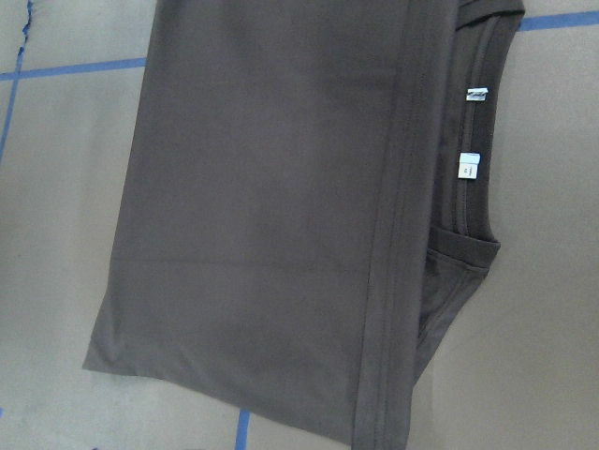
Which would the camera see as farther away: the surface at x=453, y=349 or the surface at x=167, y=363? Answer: The surface at x=167, y=363.
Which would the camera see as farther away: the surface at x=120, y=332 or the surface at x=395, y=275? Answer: The surface at x=120, y=332.
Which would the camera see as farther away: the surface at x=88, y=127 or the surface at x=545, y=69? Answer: The surface at x=88, y=127.
